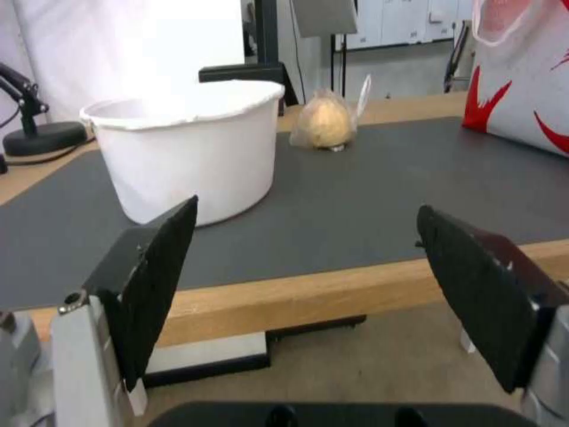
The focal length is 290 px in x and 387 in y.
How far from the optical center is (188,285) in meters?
0.242

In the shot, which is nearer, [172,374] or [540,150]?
[540,150]

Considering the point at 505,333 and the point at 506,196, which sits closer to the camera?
the point at 505,333

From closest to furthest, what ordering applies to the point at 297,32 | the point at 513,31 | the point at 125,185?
the point at 125,185, the point at 513,31, the point at 297,32

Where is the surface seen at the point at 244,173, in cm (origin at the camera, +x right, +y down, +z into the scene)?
(-4.2, -3.3, 31.0)

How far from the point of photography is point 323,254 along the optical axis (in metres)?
0.264

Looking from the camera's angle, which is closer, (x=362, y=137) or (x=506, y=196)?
(x=506, y=196)

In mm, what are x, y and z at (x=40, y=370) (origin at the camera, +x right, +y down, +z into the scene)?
(-63, 30, 73)

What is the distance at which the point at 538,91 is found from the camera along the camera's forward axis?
1.259 feet

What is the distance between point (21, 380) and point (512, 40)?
549 millimetres

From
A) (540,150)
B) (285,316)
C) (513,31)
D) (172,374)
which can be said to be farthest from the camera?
(172,374)

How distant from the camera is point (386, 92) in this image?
10.152 ft

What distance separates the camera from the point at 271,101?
1.007 feet

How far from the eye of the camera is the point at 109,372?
2.91 inches

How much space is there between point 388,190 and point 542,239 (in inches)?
5.88

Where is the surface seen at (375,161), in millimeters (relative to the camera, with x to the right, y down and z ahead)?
(138, -60, 437)

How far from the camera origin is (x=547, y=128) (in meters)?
0.387

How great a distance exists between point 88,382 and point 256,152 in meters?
0.266

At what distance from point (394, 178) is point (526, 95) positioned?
0.696ft

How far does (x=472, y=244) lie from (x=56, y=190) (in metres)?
0.505

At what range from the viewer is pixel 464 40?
2037 mm

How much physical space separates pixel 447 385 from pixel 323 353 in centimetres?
46.0

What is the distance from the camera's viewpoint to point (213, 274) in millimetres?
251
